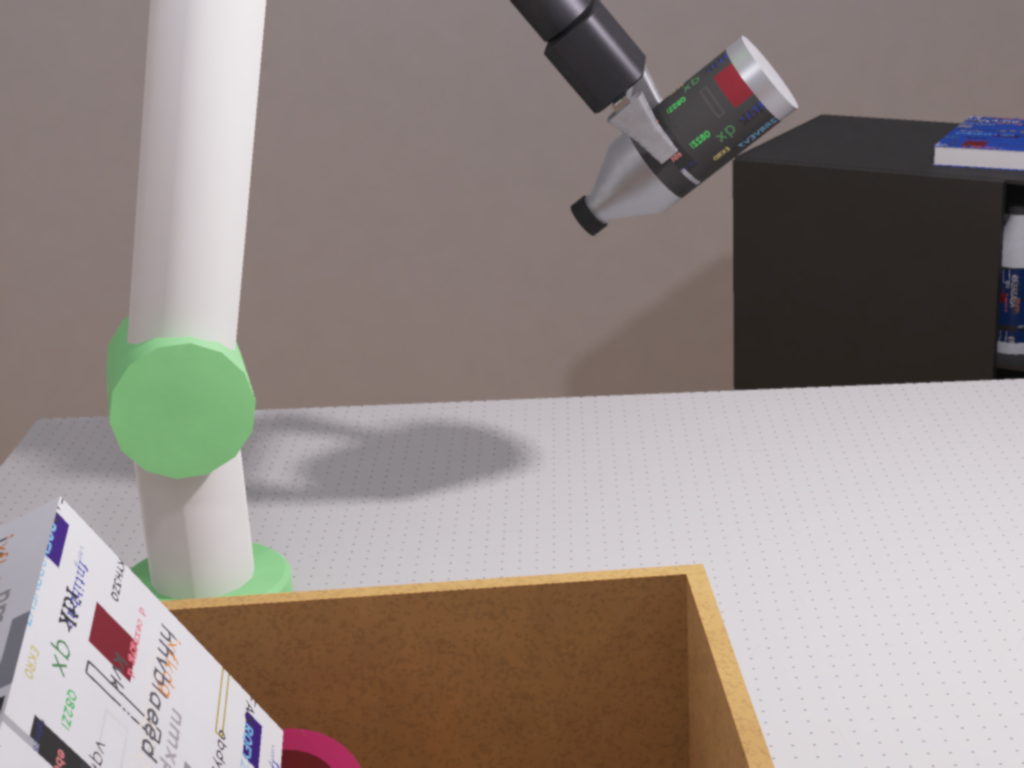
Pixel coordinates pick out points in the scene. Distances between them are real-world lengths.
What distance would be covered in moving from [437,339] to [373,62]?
2.032 feet

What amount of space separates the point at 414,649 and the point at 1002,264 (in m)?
1.347

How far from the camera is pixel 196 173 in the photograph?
3.734 feet

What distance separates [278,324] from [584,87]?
2365mm

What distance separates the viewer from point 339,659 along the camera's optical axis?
957 mm

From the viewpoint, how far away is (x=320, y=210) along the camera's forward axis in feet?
11.310

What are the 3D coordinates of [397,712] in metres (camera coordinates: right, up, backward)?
(-0.068, -0.194, -0.972)

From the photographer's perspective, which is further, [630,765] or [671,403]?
[671,403]

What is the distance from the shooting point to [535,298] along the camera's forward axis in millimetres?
3616

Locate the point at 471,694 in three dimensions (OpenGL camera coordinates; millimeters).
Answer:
(-24, -183, -970)

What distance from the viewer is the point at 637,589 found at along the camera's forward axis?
0.951 meters

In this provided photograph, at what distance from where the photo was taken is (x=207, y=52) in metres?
1.113

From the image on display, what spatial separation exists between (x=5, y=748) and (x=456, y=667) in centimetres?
35.5

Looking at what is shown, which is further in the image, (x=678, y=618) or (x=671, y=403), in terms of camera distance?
(x=671, y=403)

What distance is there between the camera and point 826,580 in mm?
1294

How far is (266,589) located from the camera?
1.253m

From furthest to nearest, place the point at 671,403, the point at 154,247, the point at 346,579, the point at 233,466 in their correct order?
1. the point at 671,403
2. the point at 346,579
3. the point at 233,466
4. the point at 154,247
